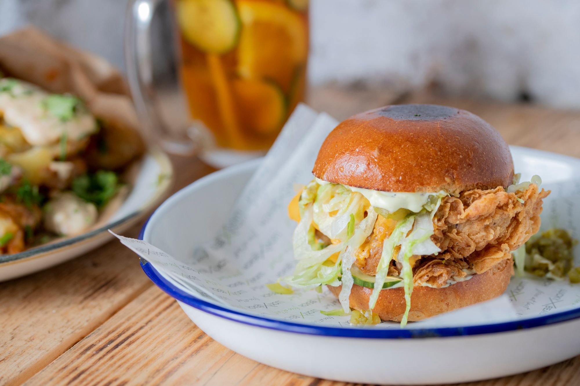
### I'd like to know which is nearer the camera: the pickle slice in jar seen at column 259, row 105 or the golden bun crust seen at column 415, row 151. Answer in JSON.
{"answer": "golden bun crust"}

### Width across the pickle slice in jar seen at column 259, row 105, please. In centimetres, please. Answer in JSON.
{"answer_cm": 4.2}

### From the camera, how far is the shredded lettuce seen at column 417, row 248? In centimetres, please. Answer in JSON.
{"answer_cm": 43.0}

### Length of the straight line joining the pickle slice in jar seen at column 259, row 105 and the crispy batter coating seen at column 467, row 234? In centimetres, please. Answer in JSON.
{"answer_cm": 29.0}

### What does the golden bun crust seen at column 415, row 151 measure lengthwise? In centimetres, please. Answer in JSON.
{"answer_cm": 10.0}

